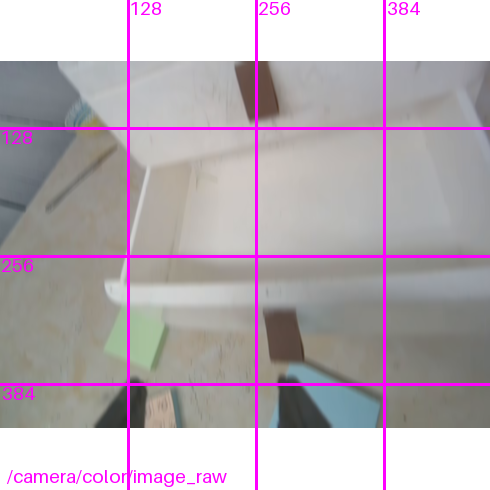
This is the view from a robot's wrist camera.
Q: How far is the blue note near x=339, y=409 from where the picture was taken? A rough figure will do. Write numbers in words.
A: Two hundred forty millimetres
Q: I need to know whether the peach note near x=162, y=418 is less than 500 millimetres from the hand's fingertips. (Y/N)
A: Y
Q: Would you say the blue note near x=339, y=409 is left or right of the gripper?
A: Right
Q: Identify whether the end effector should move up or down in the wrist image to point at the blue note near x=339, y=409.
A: Down
